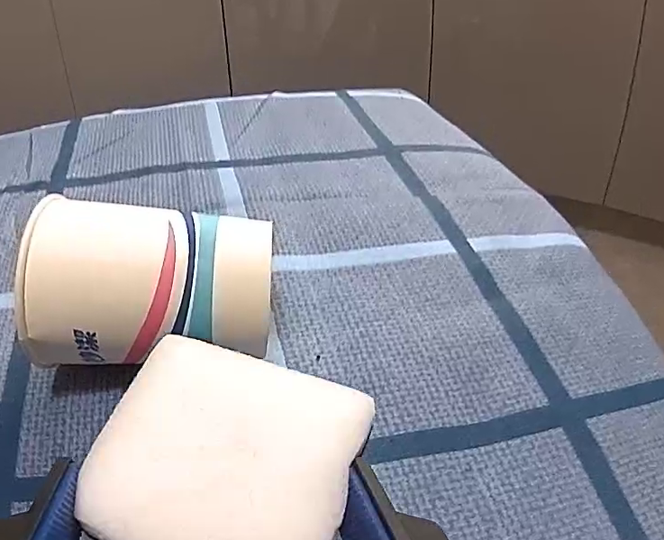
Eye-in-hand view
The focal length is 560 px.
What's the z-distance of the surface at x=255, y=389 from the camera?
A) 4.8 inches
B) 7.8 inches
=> A)
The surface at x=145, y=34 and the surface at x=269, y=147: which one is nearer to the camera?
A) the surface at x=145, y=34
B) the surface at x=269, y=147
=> B)
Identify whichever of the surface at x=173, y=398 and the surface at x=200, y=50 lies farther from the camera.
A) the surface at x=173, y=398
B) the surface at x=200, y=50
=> B)
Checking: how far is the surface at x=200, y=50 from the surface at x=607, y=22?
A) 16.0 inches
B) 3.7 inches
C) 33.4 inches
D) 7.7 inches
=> C)
